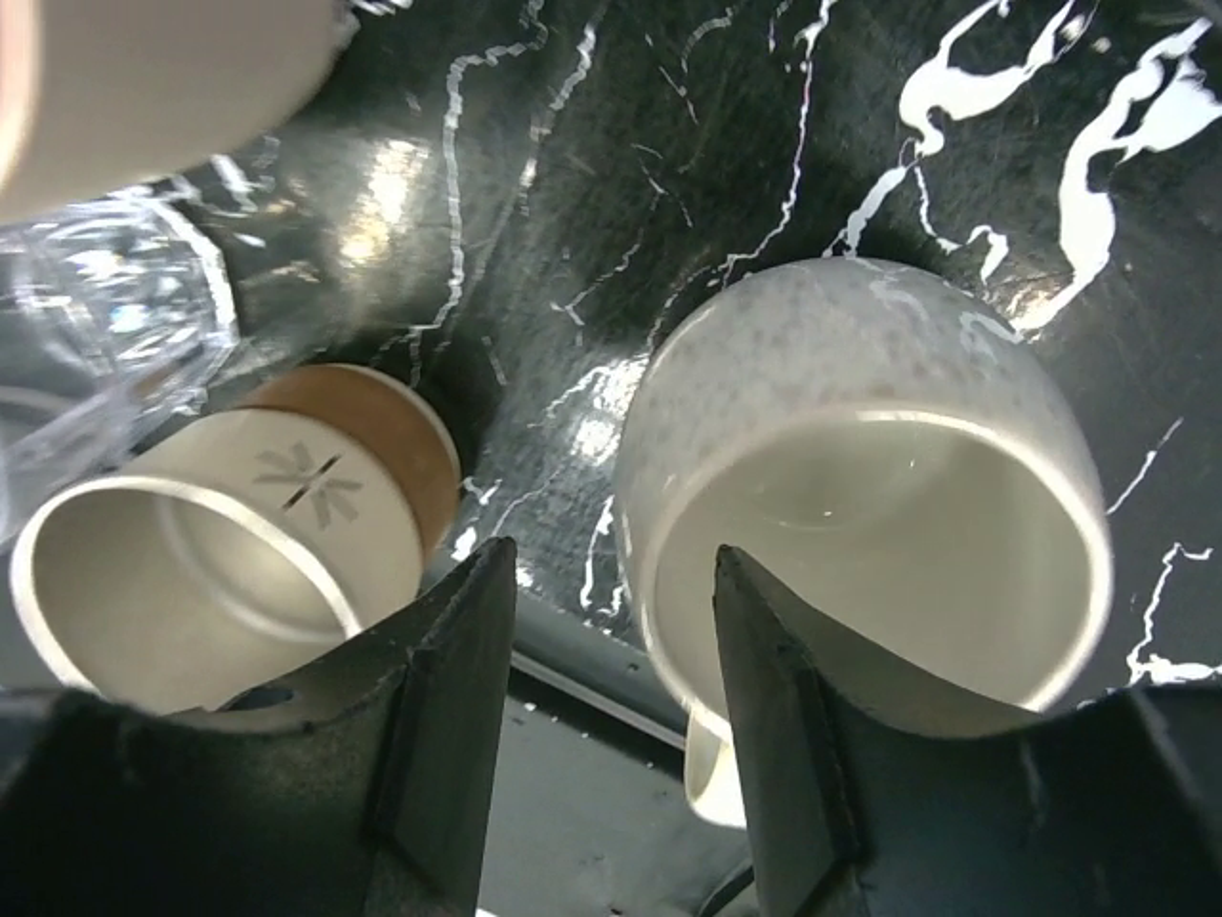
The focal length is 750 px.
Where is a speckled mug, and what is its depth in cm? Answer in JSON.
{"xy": [927, 472], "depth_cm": 19.6}
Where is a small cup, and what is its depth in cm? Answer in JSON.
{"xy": [193, 574], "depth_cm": 19.9}
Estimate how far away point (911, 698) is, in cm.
7.3
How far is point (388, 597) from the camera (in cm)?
16.7
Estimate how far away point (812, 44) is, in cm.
16.6
